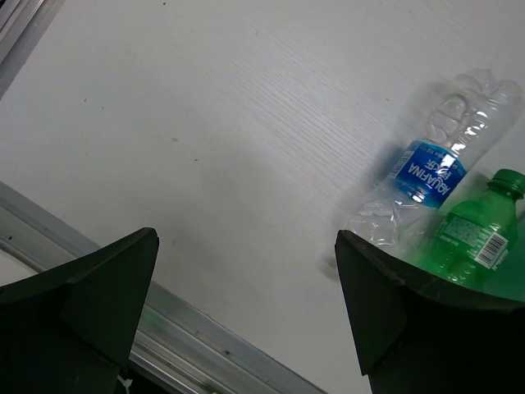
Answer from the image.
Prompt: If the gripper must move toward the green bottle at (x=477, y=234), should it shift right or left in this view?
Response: right

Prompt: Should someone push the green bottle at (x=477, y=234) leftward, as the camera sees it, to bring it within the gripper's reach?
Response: yes

